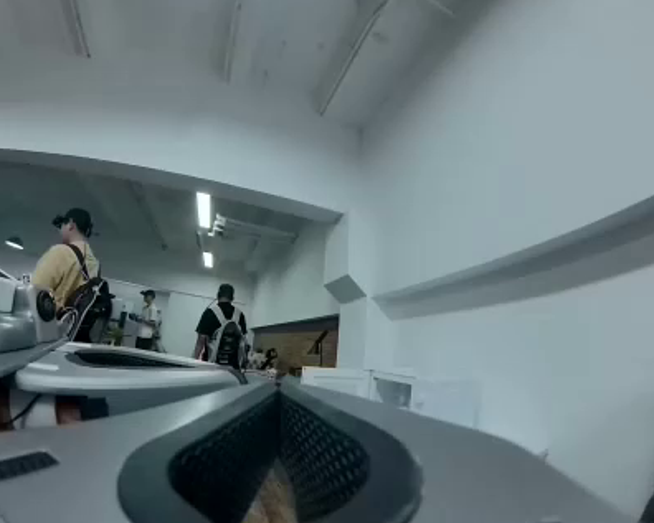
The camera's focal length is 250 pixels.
Camera-wise, the spot at column 314, row 81 or the spot at column 233, row 137, which is closer?
[A] the spot at column 314, row 81
[B] the spot at column 233, row 137
B
Camera-wise, the spot at column 426, row 116 or the spot at column 200, row 258, which is closer?
[A] the spot at column 426, row 116
[B] the spot at column 200, row 258
A
For this image, is the spot at column 126, row 83 less than 1 m away from the camera?
[A] Yes
[B] No
B
I need to know if the spot at column 161, row 132 is closer than 3 m to the camera.
[A] No
[B] Yes
B
Tell me the distance between the camera and the spot at column 421, row 55.
[A] 1.61 m
[B] 0.95 m
[C] 2.73 m
A
